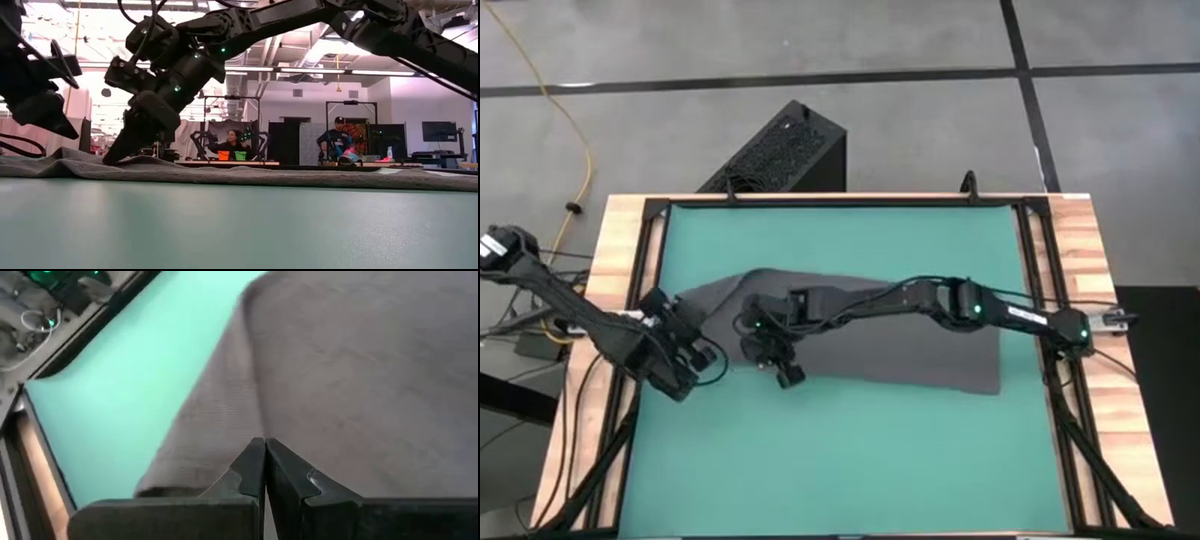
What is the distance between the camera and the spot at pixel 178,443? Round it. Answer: It's roughly 18 centimetres from the lens.
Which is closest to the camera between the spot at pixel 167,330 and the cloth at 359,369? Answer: Looks like the cloth at 359,369.
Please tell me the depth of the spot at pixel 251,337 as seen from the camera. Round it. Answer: 21 centimetres from the camera.
